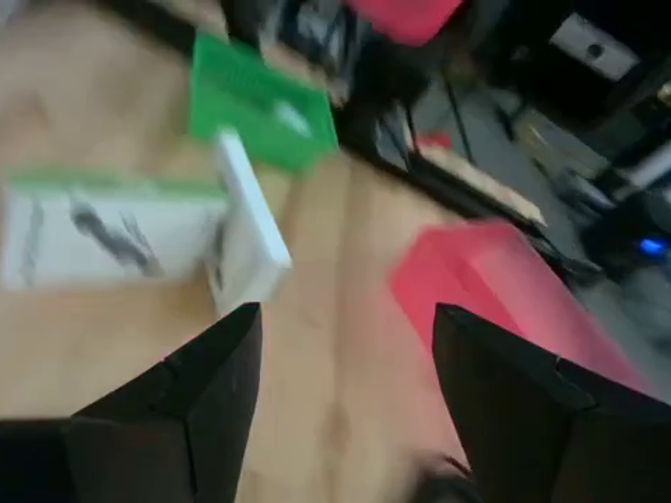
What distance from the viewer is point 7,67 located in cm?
35.7

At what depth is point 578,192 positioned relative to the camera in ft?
12.281

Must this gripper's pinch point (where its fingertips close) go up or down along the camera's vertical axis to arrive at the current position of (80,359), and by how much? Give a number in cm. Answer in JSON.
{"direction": "down", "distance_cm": 4.4}

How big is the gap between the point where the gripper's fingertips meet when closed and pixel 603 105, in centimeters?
14.8

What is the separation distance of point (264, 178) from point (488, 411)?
39.7cm

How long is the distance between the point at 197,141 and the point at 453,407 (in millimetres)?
395

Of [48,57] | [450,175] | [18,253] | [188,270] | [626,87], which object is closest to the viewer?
[626,87]

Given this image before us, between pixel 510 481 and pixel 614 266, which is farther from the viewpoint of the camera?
pixel 614 266

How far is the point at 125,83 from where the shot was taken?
0.427 metres

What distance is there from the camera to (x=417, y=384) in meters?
0.385

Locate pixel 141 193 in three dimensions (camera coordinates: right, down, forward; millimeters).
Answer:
(-105, -31, 240)

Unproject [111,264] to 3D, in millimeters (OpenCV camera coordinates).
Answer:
(-139, 8, 273)

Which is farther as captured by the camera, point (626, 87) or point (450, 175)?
point (450, 175)

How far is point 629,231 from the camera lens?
10.152 ft

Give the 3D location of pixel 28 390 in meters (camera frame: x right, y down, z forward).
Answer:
(-0.159, 0.072, 0.227)

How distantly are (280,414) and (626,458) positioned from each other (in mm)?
270

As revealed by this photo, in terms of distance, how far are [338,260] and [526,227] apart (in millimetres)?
390

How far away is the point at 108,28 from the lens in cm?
46.9

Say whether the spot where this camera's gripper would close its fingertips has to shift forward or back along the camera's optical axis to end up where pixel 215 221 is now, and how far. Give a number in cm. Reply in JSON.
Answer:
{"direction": "forward", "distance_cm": 17.6}

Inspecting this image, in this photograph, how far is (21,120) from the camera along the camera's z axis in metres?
0.331

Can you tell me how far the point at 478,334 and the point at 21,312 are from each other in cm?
26.1

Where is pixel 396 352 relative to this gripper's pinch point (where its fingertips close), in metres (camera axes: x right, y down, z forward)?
(0.047, 0.070, 0.286)

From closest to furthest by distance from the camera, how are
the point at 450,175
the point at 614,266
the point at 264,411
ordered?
1. the point at 264,411
2. the point at 450,175
3. the point at 614,266

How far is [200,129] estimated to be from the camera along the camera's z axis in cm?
42.2

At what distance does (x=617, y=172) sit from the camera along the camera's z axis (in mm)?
3806

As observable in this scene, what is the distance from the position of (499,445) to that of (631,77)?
163 millimetres
